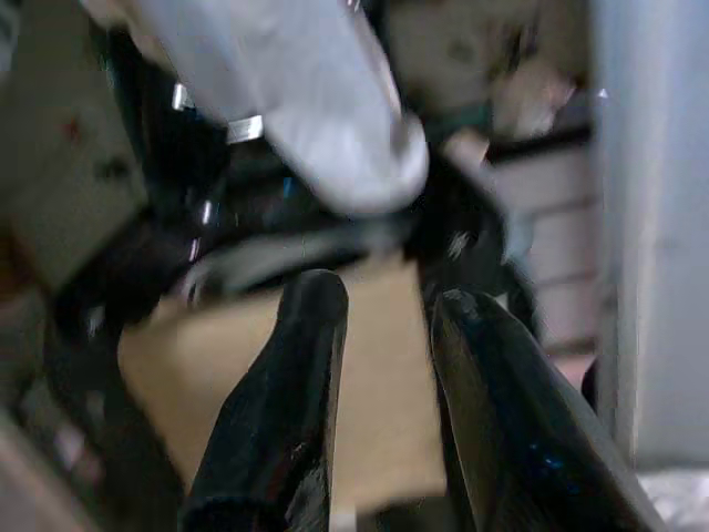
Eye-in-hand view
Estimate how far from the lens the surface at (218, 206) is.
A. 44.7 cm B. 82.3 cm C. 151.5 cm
B
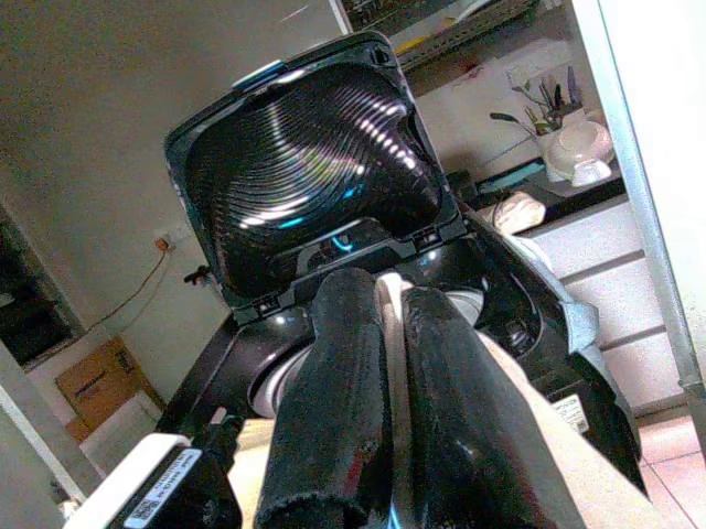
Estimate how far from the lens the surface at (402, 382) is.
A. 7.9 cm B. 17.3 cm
A
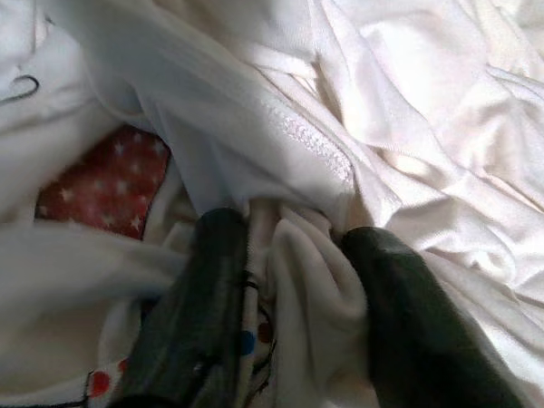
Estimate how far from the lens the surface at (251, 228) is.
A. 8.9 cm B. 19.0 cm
A
